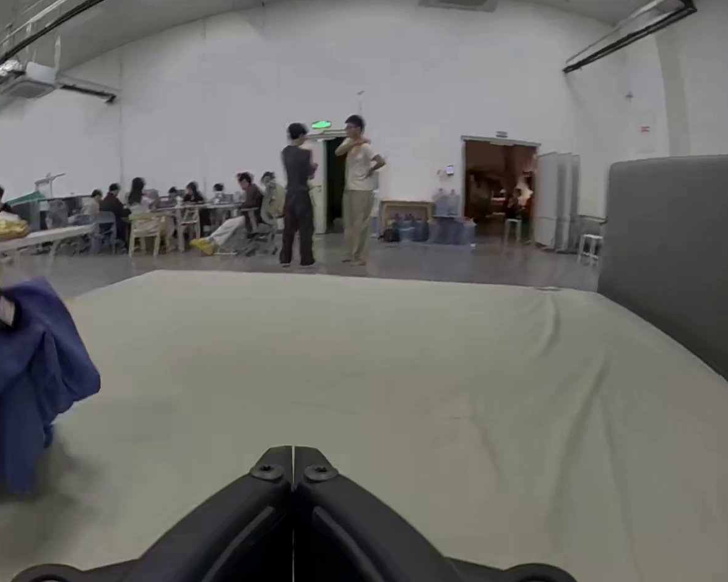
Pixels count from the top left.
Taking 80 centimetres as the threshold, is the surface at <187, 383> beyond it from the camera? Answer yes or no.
no
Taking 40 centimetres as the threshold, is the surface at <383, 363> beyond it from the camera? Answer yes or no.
yes
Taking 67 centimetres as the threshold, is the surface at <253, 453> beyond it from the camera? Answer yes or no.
no
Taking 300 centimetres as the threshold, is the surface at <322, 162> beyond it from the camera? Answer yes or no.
yes
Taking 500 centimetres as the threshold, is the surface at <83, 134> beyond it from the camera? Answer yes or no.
yes
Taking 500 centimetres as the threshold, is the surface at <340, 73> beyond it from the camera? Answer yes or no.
yes
